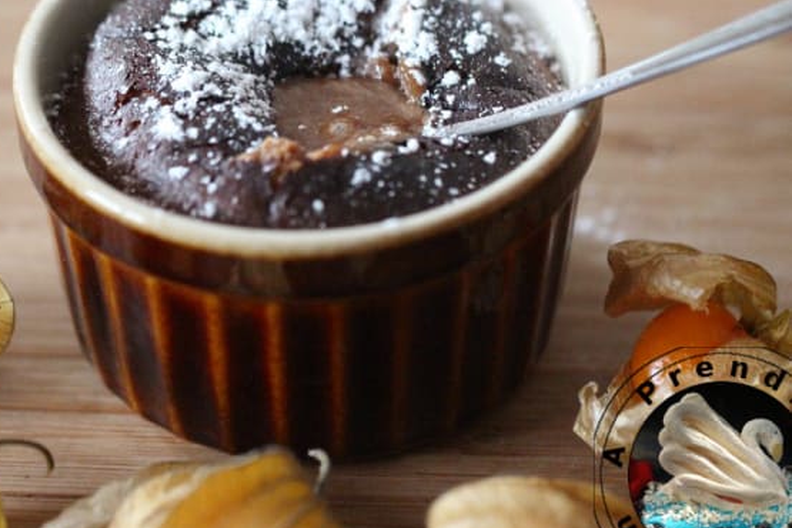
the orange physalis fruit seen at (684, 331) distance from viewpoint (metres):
0.30
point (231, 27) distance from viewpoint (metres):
0.32
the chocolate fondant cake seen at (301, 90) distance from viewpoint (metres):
0.31
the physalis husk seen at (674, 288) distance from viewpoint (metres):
0.31
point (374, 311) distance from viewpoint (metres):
0.29
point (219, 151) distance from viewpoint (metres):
0.29
